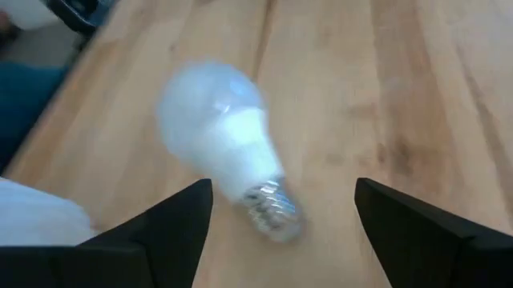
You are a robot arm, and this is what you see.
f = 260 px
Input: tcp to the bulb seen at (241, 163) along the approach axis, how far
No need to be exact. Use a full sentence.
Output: The remaining forward travel before the fingers are even with the bulb seen at (241, 163) is 2 cm.
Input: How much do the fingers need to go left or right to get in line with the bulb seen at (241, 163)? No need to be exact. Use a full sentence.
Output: The side-to-side move that centers the gripper on the bulb seen at (241, 163) is 2 cm left.
